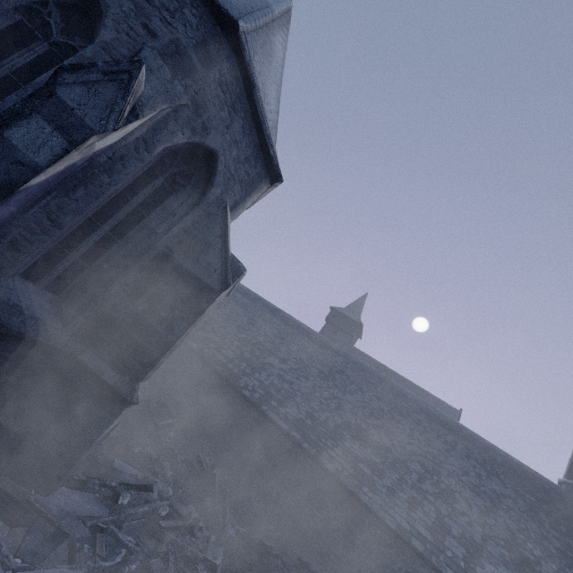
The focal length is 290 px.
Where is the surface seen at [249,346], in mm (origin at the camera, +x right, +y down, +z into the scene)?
(-2276, 3646, 17547)

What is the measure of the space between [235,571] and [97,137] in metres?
8.76

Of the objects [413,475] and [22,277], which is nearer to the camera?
[22,277]

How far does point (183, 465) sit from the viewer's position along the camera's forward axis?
927cm

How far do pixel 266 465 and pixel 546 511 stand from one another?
12868 millimetres

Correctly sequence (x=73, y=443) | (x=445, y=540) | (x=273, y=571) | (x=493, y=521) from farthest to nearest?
(x=493, y=521) → (x=445, y=540) → (x=273, y=571) → (x=73, y=443)

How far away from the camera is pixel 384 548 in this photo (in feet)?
33.3

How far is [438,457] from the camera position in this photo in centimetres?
1388

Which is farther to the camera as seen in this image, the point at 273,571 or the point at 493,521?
the point at 493,521

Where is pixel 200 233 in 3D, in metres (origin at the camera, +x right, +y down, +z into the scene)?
(-1.75, -1.09, 5.85)

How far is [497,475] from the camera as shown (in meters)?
14.0

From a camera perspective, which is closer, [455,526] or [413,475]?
[455,526]

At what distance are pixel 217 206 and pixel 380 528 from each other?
488 inches

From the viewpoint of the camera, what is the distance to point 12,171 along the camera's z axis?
257 cm

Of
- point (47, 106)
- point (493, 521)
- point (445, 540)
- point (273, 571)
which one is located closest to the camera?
point (47, 106)

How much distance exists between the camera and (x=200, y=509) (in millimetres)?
7750

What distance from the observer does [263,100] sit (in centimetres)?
587

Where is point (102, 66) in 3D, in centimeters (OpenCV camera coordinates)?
(-179, -214, 279)

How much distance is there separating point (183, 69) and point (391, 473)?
15.1 metres

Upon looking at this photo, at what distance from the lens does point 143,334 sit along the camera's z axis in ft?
17.1

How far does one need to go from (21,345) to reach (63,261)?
1320 mm

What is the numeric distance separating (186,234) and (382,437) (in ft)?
44.7

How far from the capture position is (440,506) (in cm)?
1159
